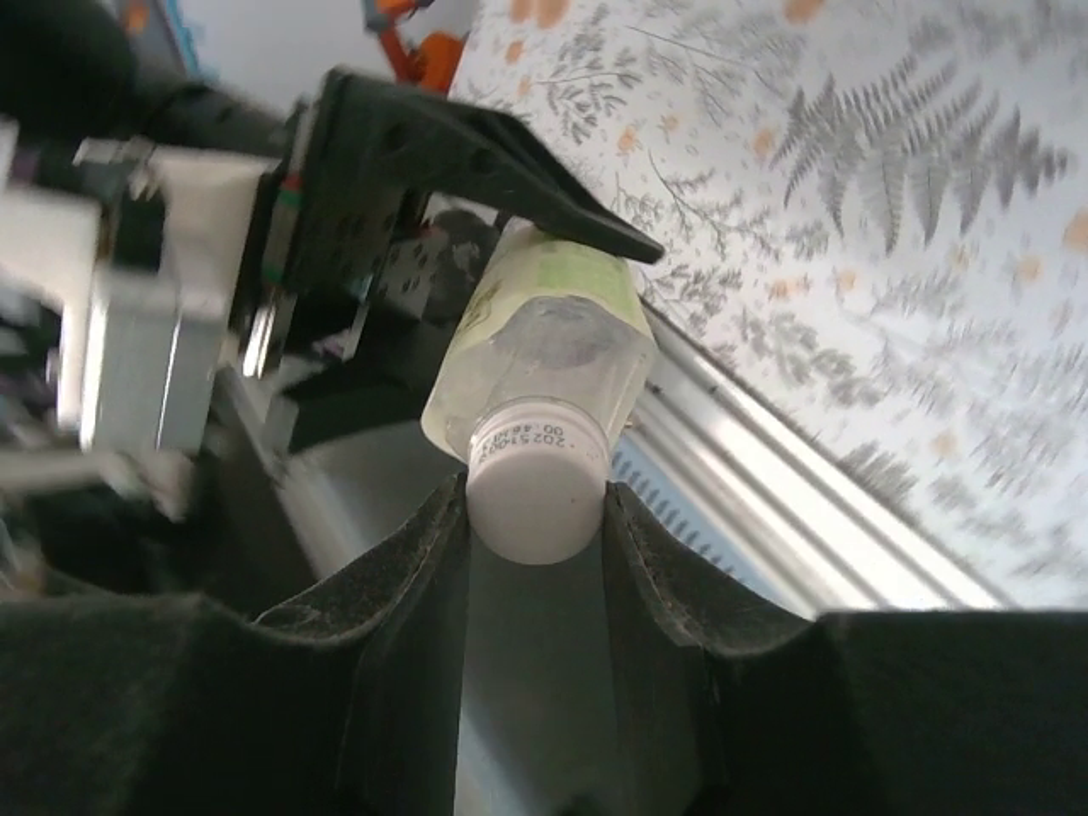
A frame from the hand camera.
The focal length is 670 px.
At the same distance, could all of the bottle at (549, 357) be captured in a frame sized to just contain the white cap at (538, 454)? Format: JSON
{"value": "no"}
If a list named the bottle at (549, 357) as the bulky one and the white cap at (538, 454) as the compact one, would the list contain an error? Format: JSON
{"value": "no"}
